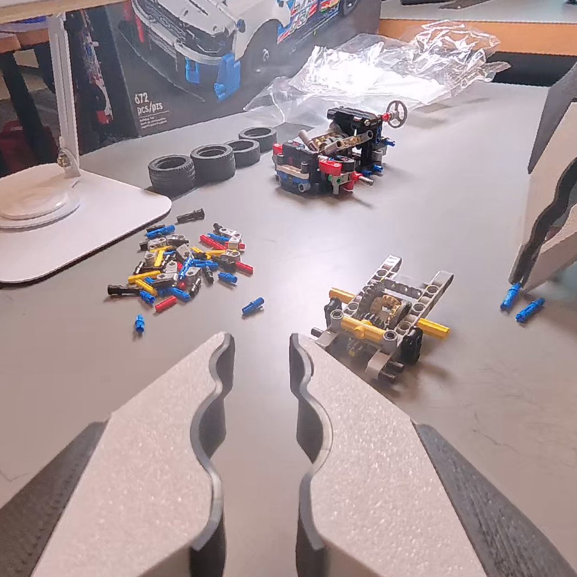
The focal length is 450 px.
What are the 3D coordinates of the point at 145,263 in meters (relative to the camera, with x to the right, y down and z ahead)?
(-0.108, -0.014, 0.339)

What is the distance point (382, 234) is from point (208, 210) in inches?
6.12

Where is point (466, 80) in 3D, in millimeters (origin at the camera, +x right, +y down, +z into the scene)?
(211, -236, 618)

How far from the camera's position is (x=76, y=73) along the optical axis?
0.583m

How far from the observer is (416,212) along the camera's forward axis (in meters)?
0.396

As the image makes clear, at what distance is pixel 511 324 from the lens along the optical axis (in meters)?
0.270

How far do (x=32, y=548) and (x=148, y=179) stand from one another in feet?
1.526

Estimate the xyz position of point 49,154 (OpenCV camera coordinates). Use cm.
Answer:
(-93.9, -48.9, 183.3)

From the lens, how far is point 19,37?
1444 millimetres

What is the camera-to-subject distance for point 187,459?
0.080m

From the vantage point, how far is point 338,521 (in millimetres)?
68

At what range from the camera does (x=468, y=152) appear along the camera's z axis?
501 millimetres

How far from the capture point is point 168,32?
0.578m

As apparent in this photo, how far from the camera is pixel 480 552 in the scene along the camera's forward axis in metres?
0.064
